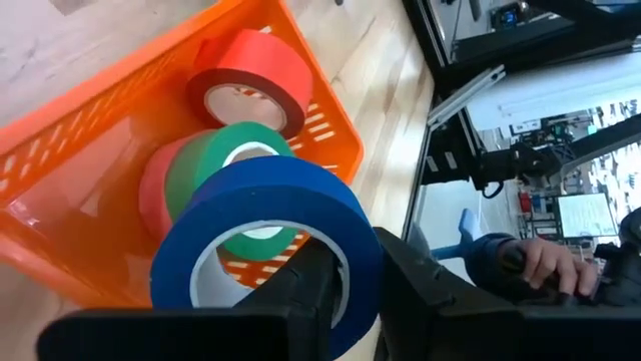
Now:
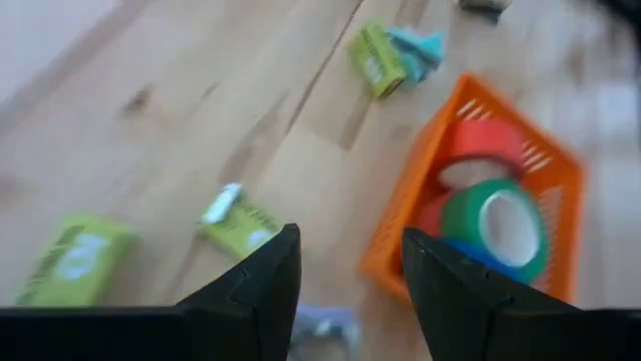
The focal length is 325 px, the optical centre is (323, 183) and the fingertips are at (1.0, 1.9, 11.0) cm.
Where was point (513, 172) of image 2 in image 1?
[288, 125]
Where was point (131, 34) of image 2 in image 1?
out of view
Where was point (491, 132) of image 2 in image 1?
[280, 59]
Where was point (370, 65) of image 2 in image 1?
out of view
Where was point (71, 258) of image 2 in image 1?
out of view
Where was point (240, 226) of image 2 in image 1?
out of view
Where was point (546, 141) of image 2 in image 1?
[336, 111]
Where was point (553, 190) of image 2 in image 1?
[326, 167]
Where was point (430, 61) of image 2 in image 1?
out of view
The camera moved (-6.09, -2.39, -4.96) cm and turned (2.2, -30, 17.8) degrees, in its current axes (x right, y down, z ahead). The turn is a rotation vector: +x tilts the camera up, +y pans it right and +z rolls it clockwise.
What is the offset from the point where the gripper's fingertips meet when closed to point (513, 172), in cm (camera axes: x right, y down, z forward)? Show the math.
Match in image 1: (288, 125)
Lens distortion: small
Corrected for the turn = (288, 125) rotated by (-2.2, 30, -17.8) degrees = (447, 121)
Shift in x = 447 - 513 = -66 px
Pixels from centre = 447 - 323 = 124 px
Depth = (focal length × move right - pixels from centre × move ahead) / shift = (325 × (-6.09) - 124 × (-4.96)) / (-66) = (-1979.25 - (-615.04)) / (-66) = -1364.21 / (-66) = 20.7 cm
Right of the camera = (x - centre x) × depth / focal length = (513 - 323) × 20.7 / 325 = 12.1 cm
Down from the camera = (y - centre y) × depth / focal length = (172 - 183) × 20.7 / 325 = -0.7 cm
Offset = (right, down, depth) - fingertips = (12.1, -0.7, 20.7) - (1.0, 1.9, 11.0) = (11.1, -2.6, 9.7) cm
Is that point where the fingertips would close? no
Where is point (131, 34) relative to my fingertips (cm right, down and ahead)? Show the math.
Match in image 1: out of view, so can't triangulate
Depth ≈ 21.0 cm
Right of the camera = (x - centre x) × depth / focal length = (131 - 323) × 21.0 / 325 = -12.4 cm
Down from the camera = (y - centre y) × depth / focal length = (34 - 183) × 21.0 / 325 = -9.6 cm
Offset = (right, down, depth) - fingertips = (-12.4, -9.6, 21.0) - (1.0, 1.9, 11.0) = (-13.4, -11.5, 10.0) cm
Is that point where the fingertips would close? no
